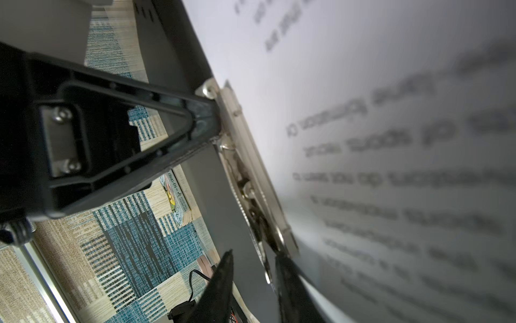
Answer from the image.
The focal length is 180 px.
With depth held fixed, what translation aligns the gripper with the metal spine clip at <251, 167> (cm)? No need to be exact.
0 centimeters left, 5 centimeters up

Question for the scene: gripper goes 3.3 centimeters ahead in its facing direction — is the metal spine clip at <251, 167> still beyond it?
no

